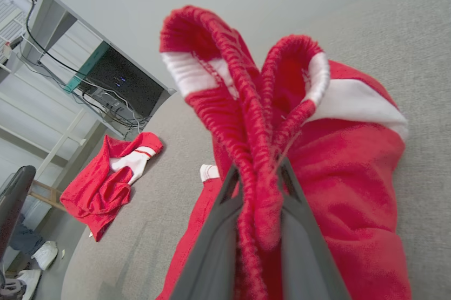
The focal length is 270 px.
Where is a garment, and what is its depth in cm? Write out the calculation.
Location: (96, 194)
Edges: (79, 219), (144, 132)
Apparent span = √((144 − 79)² + (219 − 132)²) = 109 px
Actual span ≈ 18.5 cm
Distance from the camera = focal length × actual span / apparent span = 270 × 18.5 / 109 = 45.8 cm
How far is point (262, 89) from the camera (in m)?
0.095
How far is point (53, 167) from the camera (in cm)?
257.8
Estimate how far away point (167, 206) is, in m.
0.334
